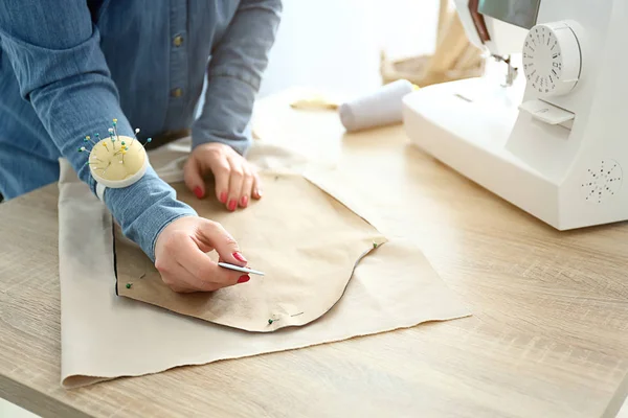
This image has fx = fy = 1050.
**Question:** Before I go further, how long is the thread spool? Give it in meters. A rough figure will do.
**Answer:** 0.1

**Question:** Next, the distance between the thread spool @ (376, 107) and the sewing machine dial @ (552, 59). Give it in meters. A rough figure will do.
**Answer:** 0.4

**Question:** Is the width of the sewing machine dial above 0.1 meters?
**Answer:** nope

